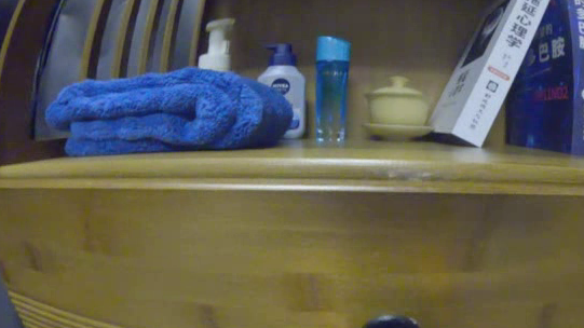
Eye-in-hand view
Q: Which would the camera see as farther away: the worktop at (388, 164) or the point at (266, 135)?
A: the point at (266, 135)
Q: From this vantage point, how far off is the folded blue towel at (166, 112)?
A: ~22.0 cm
Q: How far away from the viewer does the point at (439, 43) sit?
A: ~45.9 cm
Q: How far away does the point at (546, 178) sit from the point where this was shot?
A: ~12.5 cm
Q: Straight-line distance, the worktop at (388, 164) to the folded blue towel at (166, 112)?
A: ~15.1 cm
Q: camera to the point at (442, 120) distance pls
A: ~36.8 cm
Q: What's the depth to the point at (385, 230)?
A: ~13.2 cm
